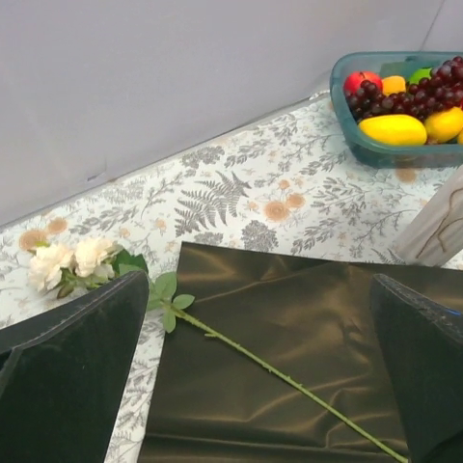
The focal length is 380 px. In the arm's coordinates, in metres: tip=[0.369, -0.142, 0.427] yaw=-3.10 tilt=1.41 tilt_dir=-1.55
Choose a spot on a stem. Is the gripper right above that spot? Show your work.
Stem: pixel (181, 313)
Going straight down, the gripper lands at: (229, 404)
Gap right in the picture ≈ -0.071 m
Gap up in the picture ≈ 0.112 m
Picture right, in the arm's axes = (cos(yaw), sin(yaw)) = (cos(-3.10), sin(-3.10)) = (-0.999, -0.042)
Picture up, in the arm's axes = (-sin(yaw), cos(yaw)) = (0.042, -0.999)
Move = gap right × picture right + gap up × picture up = -0.071 × (-0.999, -0.042) + 0.112 × (0.042, -0.999) = (0.076, -0.109) m
Target = tip + move = (0.369, -0.142) + (0.076, -0.109) = (0.445, -0.251) m
Distance to move = √(0.076² + (-0.109)²) = 0.133 m
Lined up (within 0.02 m)? 0.133 ≥ 0.02, so no
